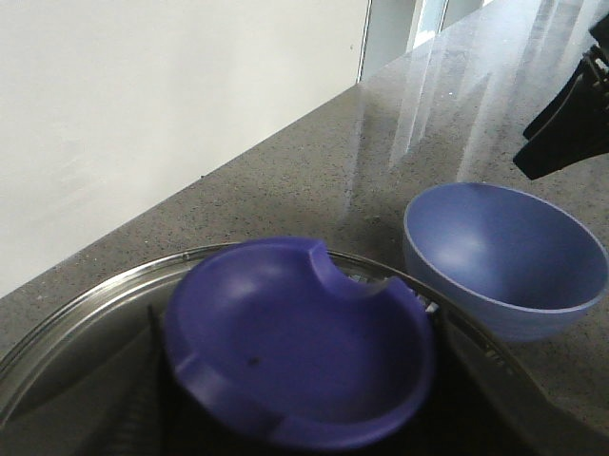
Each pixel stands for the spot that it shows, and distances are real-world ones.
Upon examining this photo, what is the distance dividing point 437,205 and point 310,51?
30.0cm

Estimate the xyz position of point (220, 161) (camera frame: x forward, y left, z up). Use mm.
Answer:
(536, 97, 54)

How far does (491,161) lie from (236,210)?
0.330m

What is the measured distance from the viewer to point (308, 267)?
122mm

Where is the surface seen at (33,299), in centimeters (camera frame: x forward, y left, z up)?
(35.9, 20.6, -6.9)

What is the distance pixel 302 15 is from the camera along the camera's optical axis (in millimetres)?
559

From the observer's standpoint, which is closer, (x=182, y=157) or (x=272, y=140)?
(x=182, y=157)

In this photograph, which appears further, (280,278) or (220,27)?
(220,27)

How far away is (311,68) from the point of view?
0.628 meters

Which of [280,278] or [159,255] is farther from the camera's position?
[159,255]

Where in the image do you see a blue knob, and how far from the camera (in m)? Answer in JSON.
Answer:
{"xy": [296, 352], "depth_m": 0.108}

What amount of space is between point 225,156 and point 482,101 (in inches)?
17.04

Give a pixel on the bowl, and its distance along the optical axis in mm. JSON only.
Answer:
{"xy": [504, 257], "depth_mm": 415}

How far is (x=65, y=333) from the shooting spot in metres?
0.162

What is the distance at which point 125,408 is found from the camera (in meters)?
0.073

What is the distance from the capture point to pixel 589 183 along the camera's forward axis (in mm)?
565

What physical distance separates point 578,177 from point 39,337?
0.598 metres

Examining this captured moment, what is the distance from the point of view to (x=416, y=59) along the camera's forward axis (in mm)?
874

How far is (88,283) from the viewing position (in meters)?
0.376
